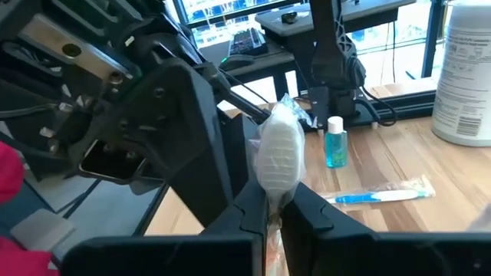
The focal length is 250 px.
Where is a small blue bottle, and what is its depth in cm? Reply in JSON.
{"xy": [336, 135], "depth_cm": 39.5}
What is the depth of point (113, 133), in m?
0.12
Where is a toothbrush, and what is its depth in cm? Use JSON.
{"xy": [397, 195], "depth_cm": 34.7}
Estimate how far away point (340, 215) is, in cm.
6.7
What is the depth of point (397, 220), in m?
0.32
